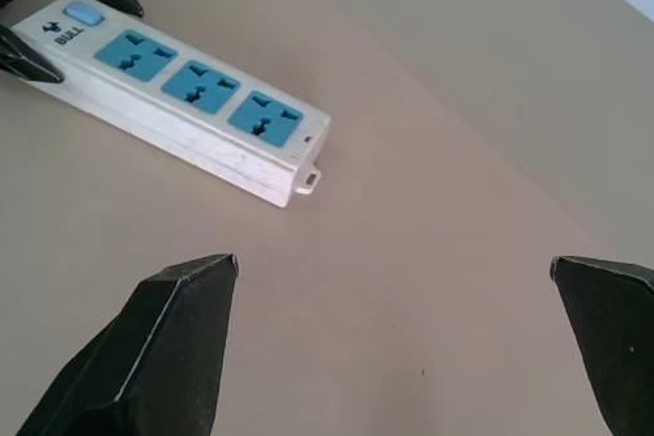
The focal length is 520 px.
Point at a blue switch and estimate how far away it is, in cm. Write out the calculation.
Location: (88, 13)
Edge pixels: (69, 5), (101, 20)
Span in the image = √((101 − 69)² + (20 − 5)²) = 35 px
Physical span ≈ 1.8 cm
Distance from the camera = focal length × physical span / span in the image = 520 × 1.8 / 35 = 26.7 cm
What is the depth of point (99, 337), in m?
0.067
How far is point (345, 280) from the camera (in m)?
0.299
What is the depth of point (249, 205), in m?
0.304
